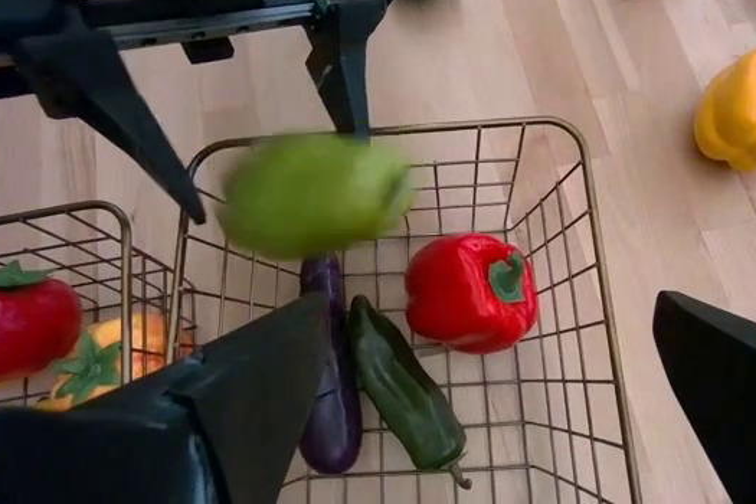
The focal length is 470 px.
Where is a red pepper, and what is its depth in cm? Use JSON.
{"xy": [471, 307], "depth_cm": 27.2}
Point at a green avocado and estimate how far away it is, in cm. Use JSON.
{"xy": [318, 192], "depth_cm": 19.4}
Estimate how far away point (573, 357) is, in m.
0.335
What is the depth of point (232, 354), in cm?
7.4
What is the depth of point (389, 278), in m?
0.358
